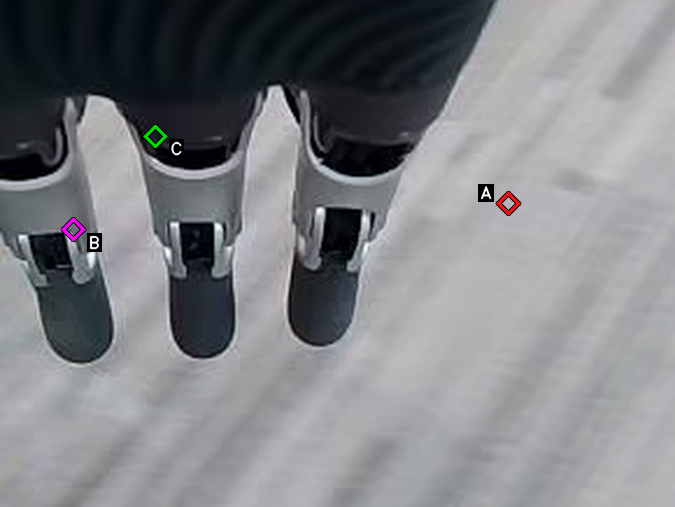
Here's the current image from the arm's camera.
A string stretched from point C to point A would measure 59.6 cm.
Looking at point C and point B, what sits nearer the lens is point C.
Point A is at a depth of 67.4 cm.
